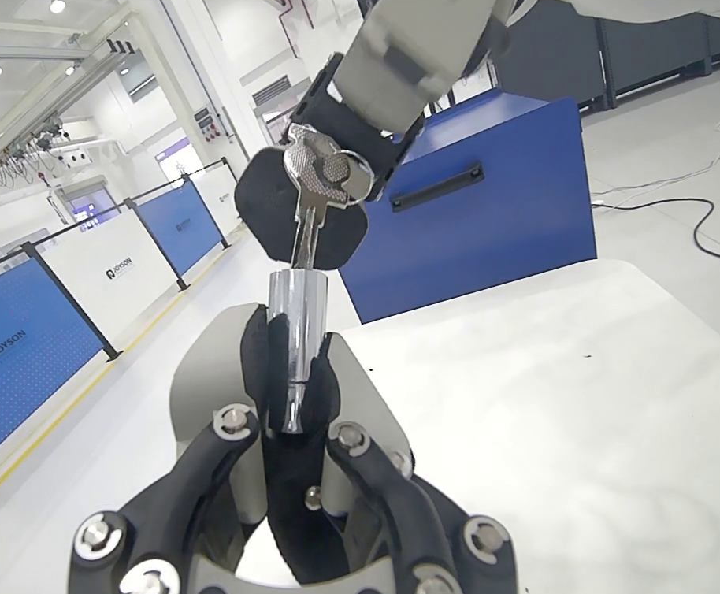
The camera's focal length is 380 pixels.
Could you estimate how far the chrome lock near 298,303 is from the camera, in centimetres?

11.7 centimetres

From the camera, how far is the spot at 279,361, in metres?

0.111 metres

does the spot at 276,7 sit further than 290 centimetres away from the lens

Yes

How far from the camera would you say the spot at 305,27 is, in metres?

6.213 metres

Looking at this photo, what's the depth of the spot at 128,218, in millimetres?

3836 millimetres

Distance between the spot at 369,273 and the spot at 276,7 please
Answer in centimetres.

705.8 centimetres

